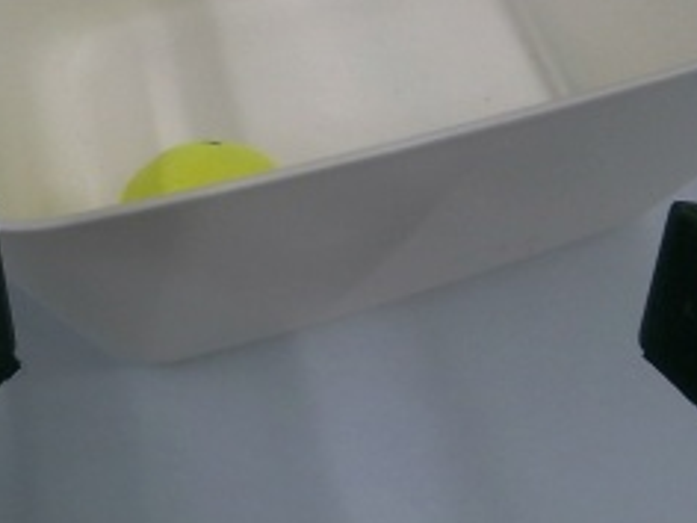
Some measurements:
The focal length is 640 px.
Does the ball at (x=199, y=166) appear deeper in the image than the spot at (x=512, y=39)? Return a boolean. false
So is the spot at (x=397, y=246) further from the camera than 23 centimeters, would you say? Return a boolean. false
